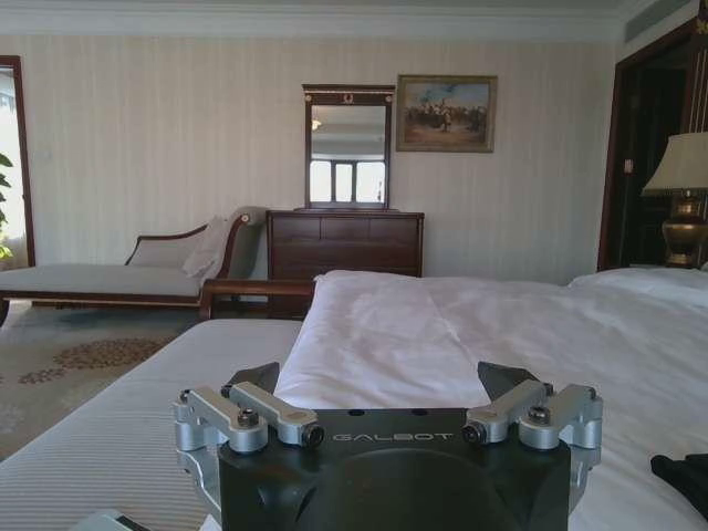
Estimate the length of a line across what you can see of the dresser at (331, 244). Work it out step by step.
True size ~ 113.7 cm
Edges: (268, 244), (422, 244)
Size in the image = 422 - 268 = 154 px
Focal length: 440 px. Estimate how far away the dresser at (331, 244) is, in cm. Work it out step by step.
Distance from the camera = focal length * true size / size in the image = 440 * 113.7 / 154 = 324.9 cm
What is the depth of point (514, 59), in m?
3.510
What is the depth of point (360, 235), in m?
3.223
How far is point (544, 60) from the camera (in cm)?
350.8
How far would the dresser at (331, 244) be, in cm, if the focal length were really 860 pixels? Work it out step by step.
Distance from the camera = focal length * true size / size in the image = 860 * 113.7 / 154 = 634.9 cm
